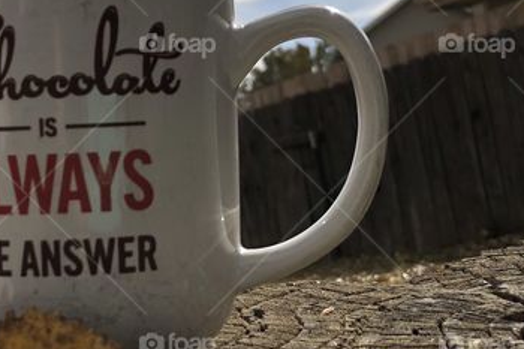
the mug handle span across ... 1.9 inches
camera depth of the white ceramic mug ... 16.8 inches
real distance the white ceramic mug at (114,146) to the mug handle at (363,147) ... 3.1 inches
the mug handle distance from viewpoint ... 17.8 inches
